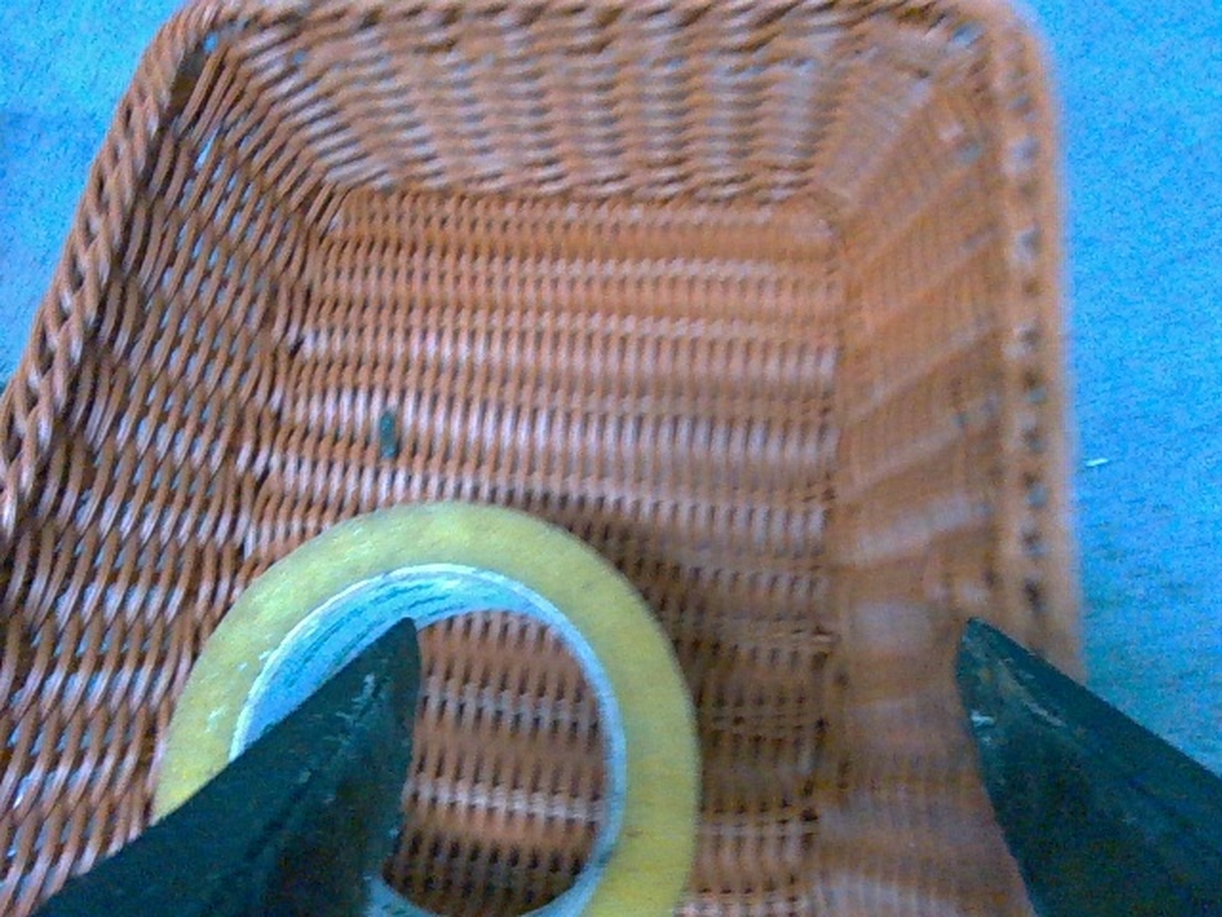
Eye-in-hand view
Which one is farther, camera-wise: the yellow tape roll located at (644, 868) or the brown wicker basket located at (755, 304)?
brown wicker basket
